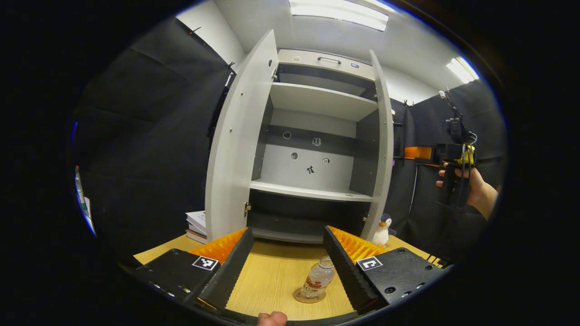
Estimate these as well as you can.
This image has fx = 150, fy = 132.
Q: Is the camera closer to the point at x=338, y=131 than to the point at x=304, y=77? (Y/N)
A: N.
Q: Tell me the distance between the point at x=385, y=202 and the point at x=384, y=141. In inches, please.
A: Straight line: 9.4 inches.
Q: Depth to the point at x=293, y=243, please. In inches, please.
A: Looks like 24.5 inches.
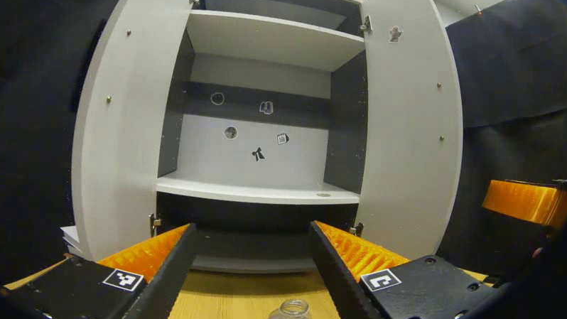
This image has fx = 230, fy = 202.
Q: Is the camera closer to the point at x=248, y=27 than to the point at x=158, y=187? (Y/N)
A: N.
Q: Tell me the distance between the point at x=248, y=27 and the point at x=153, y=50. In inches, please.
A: Straight line: 11.2 inches.
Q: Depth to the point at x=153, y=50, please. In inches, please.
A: Looks like 10.3 inches.
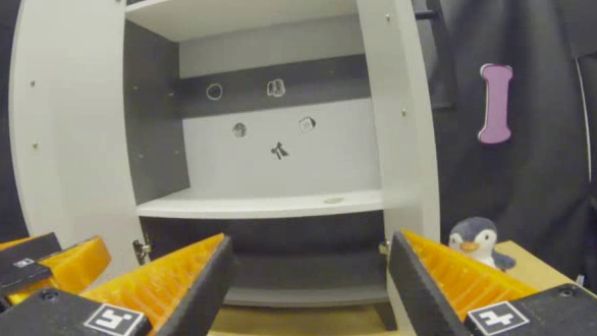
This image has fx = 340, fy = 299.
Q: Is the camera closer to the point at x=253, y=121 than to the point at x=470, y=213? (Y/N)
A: Y.
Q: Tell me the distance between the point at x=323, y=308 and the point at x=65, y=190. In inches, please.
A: Straight line: 25.6 inches.
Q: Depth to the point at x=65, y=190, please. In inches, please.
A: Looks like 16.6 inches.
